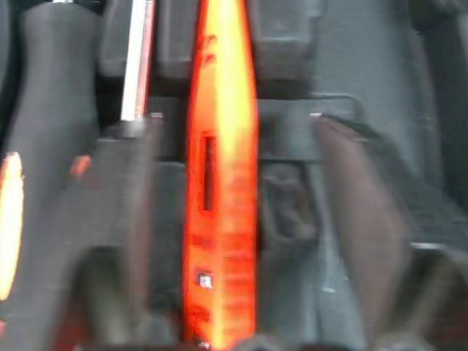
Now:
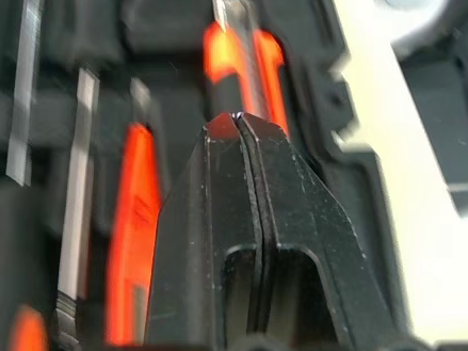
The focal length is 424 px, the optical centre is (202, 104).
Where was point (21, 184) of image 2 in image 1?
[65, 3]
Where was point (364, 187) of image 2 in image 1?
out of view
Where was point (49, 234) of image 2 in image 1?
[99, 68]
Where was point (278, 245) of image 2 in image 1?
on the gripper
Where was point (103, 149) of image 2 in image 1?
out of view
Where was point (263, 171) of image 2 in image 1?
on the gripper
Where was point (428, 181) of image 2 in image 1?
out of view
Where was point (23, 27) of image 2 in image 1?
out of view
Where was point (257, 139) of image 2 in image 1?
on the gripper
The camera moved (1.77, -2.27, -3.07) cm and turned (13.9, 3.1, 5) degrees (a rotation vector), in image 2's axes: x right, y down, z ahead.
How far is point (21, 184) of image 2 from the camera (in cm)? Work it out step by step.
Match in image 1: (65, 3)
Lens distortion: small
With the camera's turn undone = (65, 3) rotated by (-13.9, -3.1, -5) degrees = (39, 120)
Disparity in y = 120 - 184 = -64 px
Pixels from centre = 120 - 104 = 16 px
Depth = (focal length * move down - pixels from centre * move ahead) / disparity = (424 * (-2.27) - 16 * (-3.07)) / (-64) = (-962.48 - (-49.12)) / (-64) = -913.36 / (-64) = 14.3 cm
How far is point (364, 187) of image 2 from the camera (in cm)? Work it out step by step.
Match in image 1: out of view, so can't triangulate
Estimated depth: about 13.7 cm
